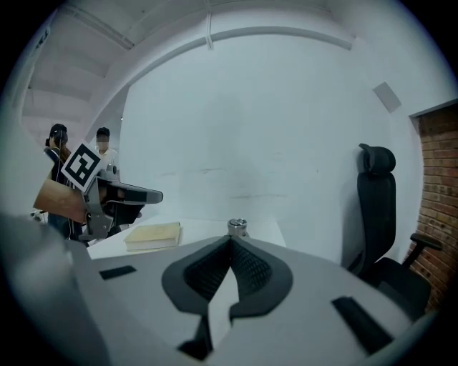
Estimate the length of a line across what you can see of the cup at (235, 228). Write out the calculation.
Physical size ≈ 5.0 cm
Edges: (227, 228), (246, 228)
Size in pixels = 246 - 227 = 19 px
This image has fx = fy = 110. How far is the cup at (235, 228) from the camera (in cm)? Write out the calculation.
Distance from the camera = focal length × physical size / size in pixels = 110 × 5.0 / 19 = 28.9 cm
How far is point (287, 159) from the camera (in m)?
0.490
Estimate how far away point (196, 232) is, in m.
0.482
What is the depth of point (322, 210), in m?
0.466
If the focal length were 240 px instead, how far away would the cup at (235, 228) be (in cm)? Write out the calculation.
Distance from the camera = focal length × physical size / size in pixels = 240 × 5.0 / 19 = 63.2 cm
